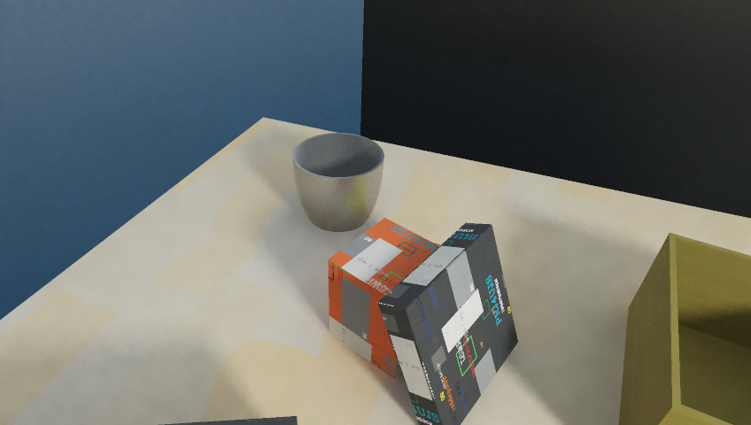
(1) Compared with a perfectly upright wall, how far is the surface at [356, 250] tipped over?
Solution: 90 deg
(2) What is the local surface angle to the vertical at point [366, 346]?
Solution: 0 deg
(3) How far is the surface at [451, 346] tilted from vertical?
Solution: 25 deg
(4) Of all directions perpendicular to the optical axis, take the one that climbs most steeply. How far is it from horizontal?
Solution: 53 deg
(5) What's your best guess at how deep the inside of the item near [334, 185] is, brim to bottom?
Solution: 5.1 cm
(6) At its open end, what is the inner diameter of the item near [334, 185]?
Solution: 6.5 cm
